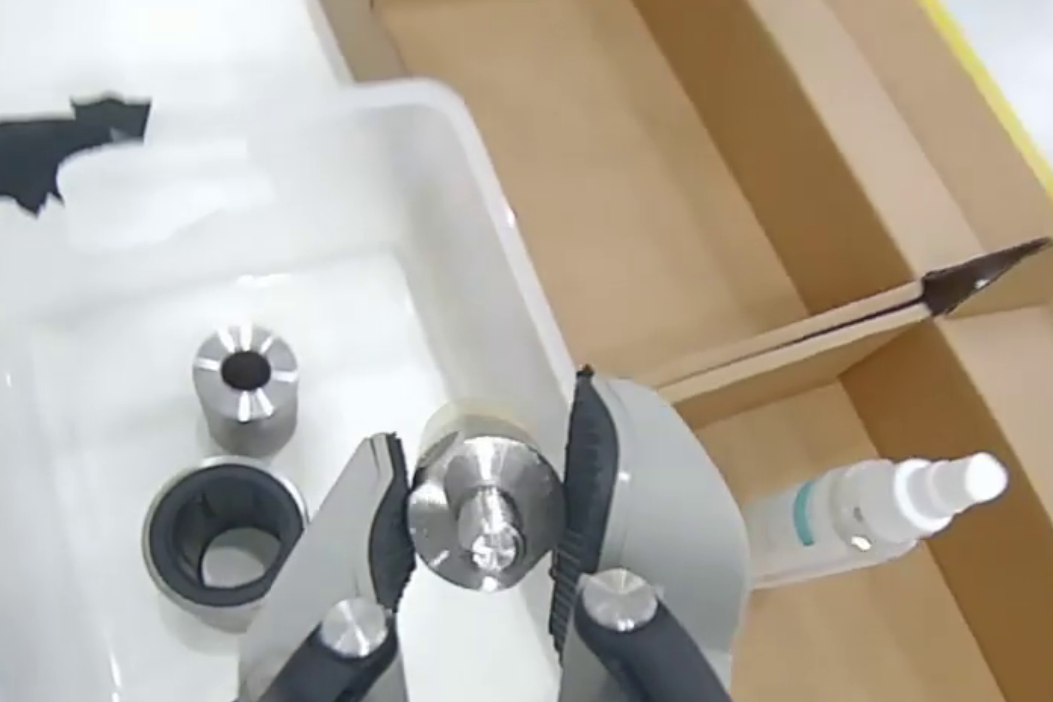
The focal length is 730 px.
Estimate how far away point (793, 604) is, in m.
0.35
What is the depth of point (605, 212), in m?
0.40
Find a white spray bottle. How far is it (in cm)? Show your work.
Location: (863, 515)
Endpoints: (863, 461), (888, 561)
Span in the image = sqrt((888 - 863)^2 + (561 - 461)^2) = 103 px
True span ≈ 3.8 cm
Depth = focal length * true span / span in the image = 730 * 3.8 / 103 = 26.9 cm
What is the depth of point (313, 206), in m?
0.31
